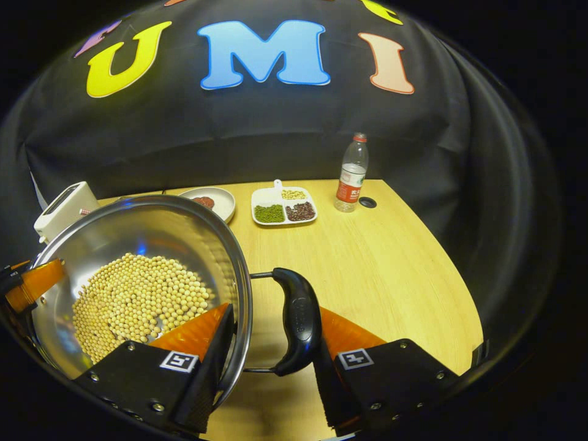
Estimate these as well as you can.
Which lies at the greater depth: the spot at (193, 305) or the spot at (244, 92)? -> The spot at (244, 92).
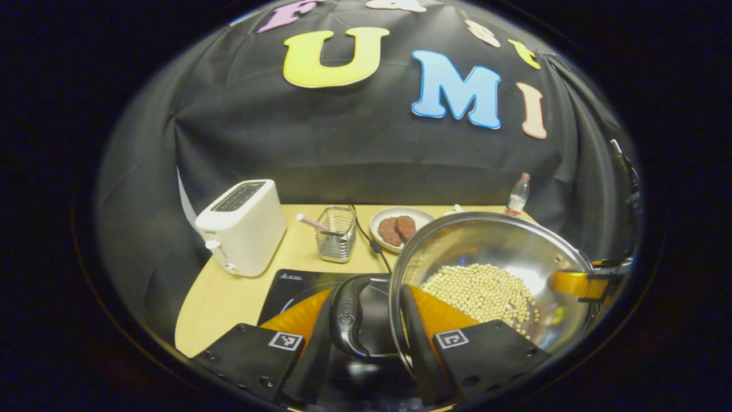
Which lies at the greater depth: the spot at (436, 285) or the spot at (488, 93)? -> The spot at (488, 93).
